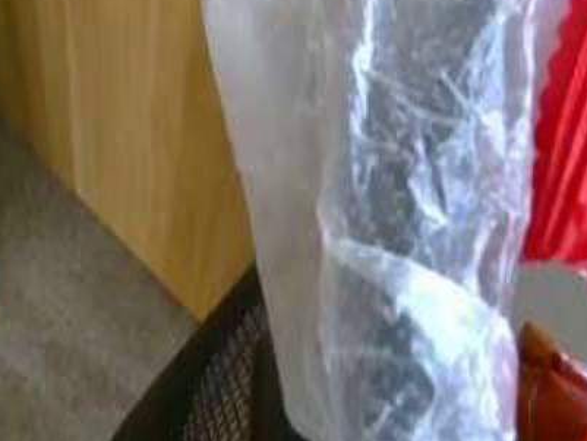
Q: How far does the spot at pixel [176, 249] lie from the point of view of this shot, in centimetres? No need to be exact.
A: 46 centimetres.
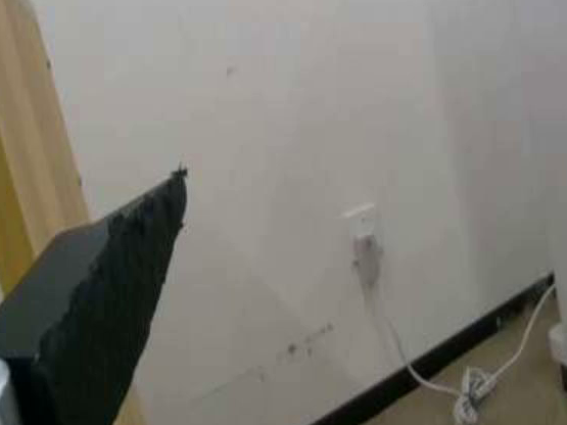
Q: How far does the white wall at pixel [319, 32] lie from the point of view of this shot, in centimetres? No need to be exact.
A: 111 centimetres.
